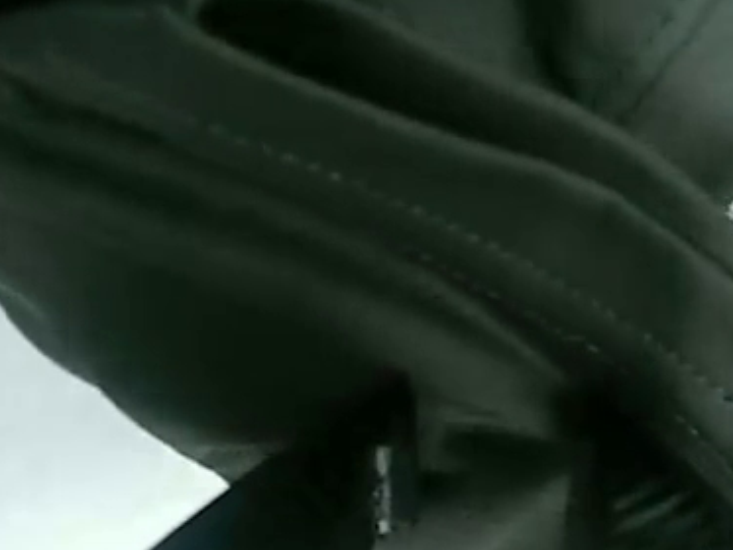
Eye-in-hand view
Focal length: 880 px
Tell me if the surface at x=344, y=535 is nearer to the camera than 7 inches. Yes or no?
yes
Checking: how far is the surface at x=358, y=380 from my camera right now in inches? Just the number.
5.0
How far does the surface at x=633, y=329 lie from the point of view of this shot in inches? Just the number.
4.6
What distance separates the surface at x=364, y=470 from the camera in inches? Just the number.
4.5
What's the straight distance from the surface at x=344, y=535 over to the surface at x=586, y=440 in inches? Just the number.
1.4
how far away is the surface at x=460, y=311 from the camera in this shot
(in inches) Just the number.
4.8
is the surface at x=586, y=440 more distant from the lens than the surface at x=191, y=488
Yes or no?
no
